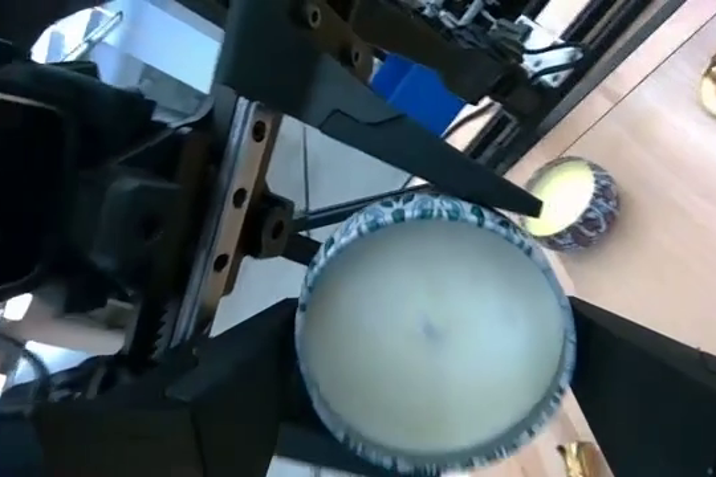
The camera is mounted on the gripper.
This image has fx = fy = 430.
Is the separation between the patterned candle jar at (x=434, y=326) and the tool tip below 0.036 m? yes
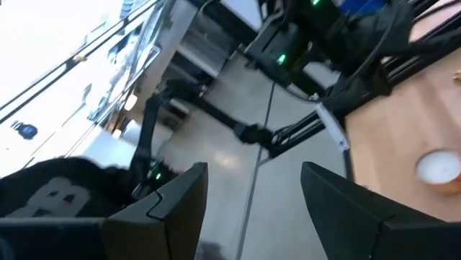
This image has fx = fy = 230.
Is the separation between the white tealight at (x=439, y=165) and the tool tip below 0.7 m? yes
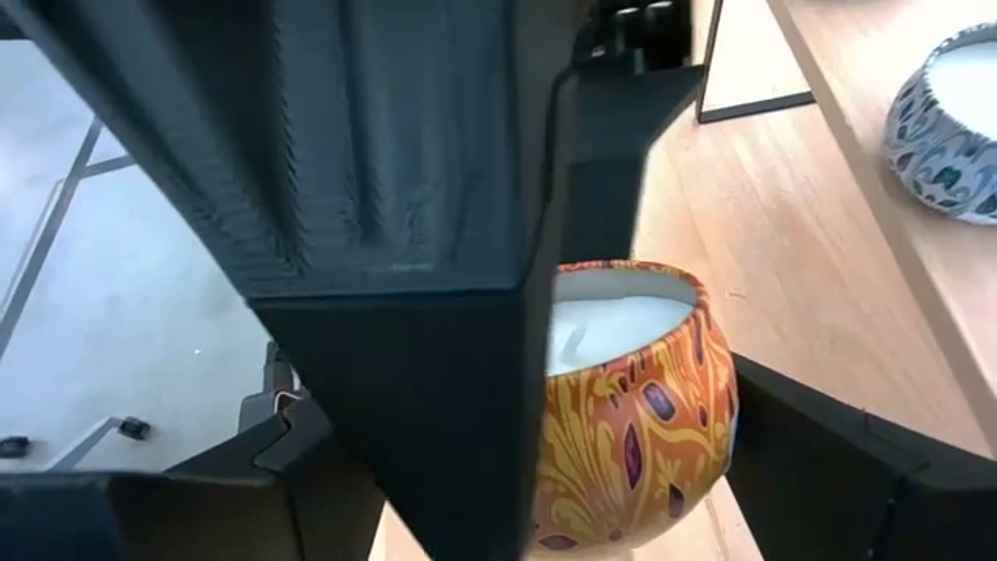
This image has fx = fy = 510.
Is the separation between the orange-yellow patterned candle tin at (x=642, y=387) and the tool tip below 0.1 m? yes
